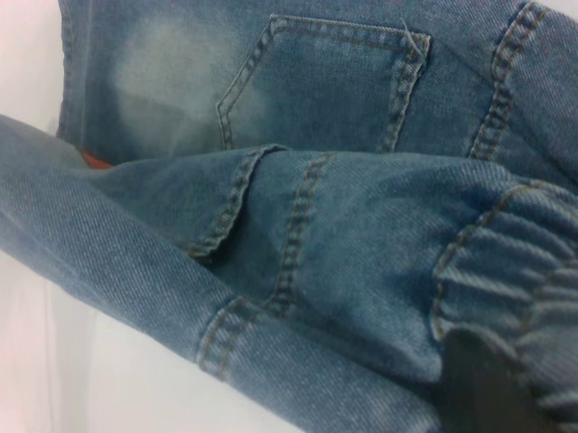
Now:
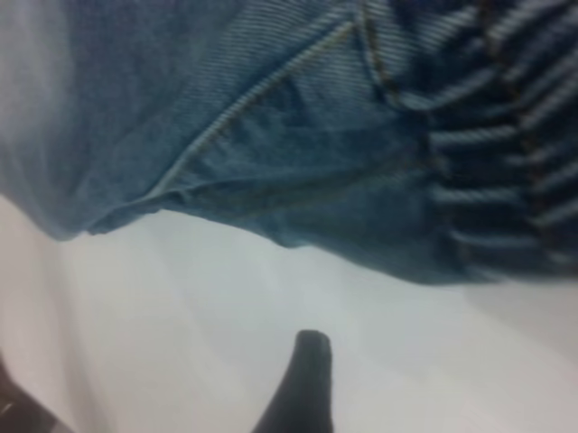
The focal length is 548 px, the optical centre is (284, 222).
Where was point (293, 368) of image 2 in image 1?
on the gripper
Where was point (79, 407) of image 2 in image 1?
out of view
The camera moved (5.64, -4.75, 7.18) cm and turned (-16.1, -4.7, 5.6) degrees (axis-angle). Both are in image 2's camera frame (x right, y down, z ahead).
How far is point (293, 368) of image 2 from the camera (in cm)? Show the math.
Match in image 1: it moves with the camera, so can't triangulate
Depth by eye ≈ 10.5 cm
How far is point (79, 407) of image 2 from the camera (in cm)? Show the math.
Match in image 1: out of view, so can't triangulate
Depth by eye ≈ 54.5 cm
